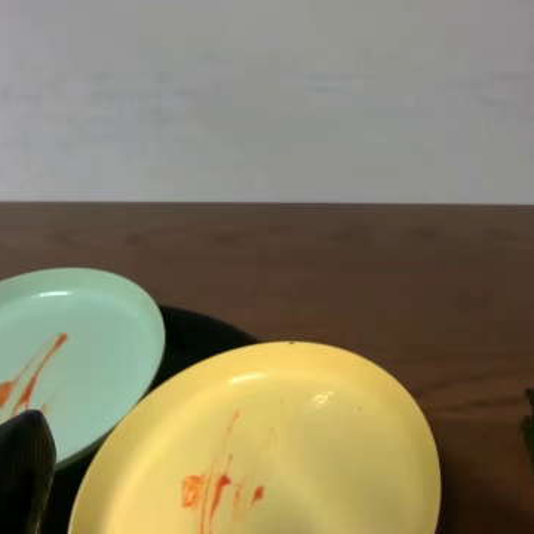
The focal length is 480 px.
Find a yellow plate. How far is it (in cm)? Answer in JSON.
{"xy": [281, 447], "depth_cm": 26.9}
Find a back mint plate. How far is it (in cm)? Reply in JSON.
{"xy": [14, 371], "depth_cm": 35.4}
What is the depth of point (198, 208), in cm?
65.1
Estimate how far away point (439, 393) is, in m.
0.344
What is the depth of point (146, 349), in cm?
35.8
